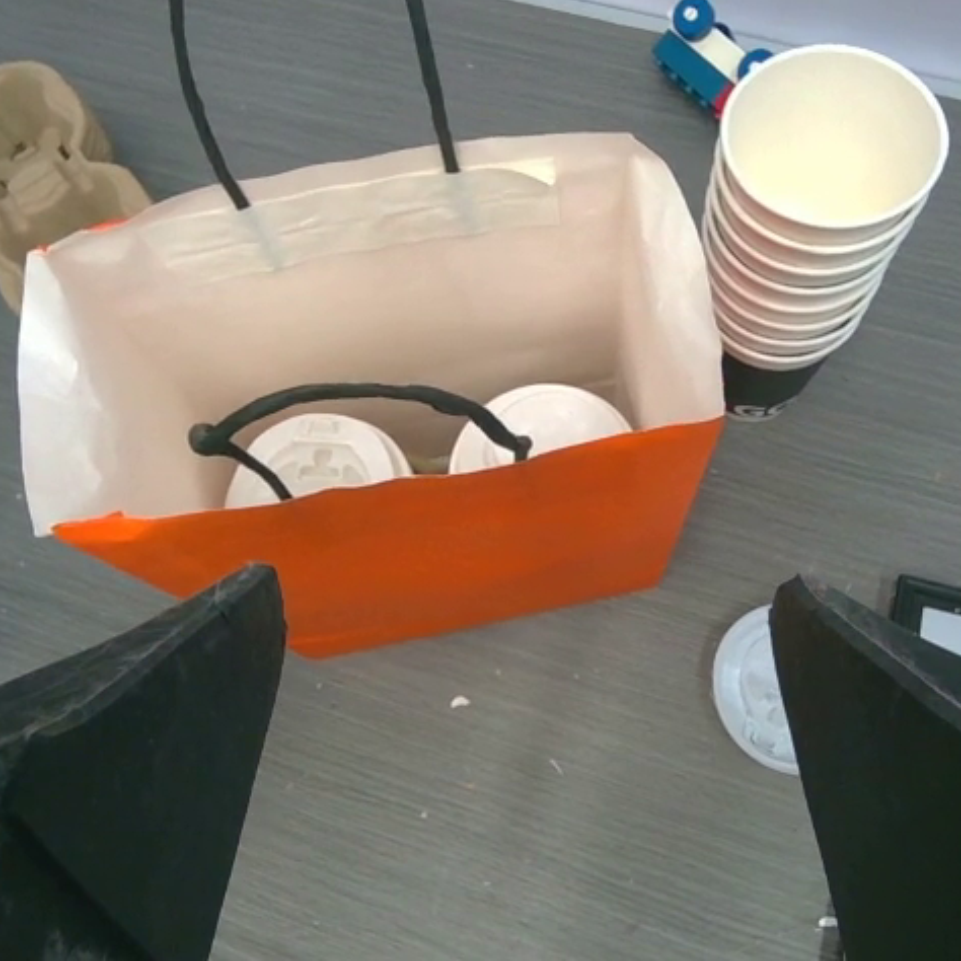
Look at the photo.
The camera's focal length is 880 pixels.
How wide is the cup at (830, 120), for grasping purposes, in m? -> Around 0.089 m, I'd say.
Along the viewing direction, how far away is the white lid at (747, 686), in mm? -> It's 487 mm away.
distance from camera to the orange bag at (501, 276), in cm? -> It's 37.5 cm away.
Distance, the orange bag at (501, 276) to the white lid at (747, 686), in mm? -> Roughly 264 mm.
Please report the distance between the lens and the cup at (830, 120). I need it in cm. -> 36.5 cm.
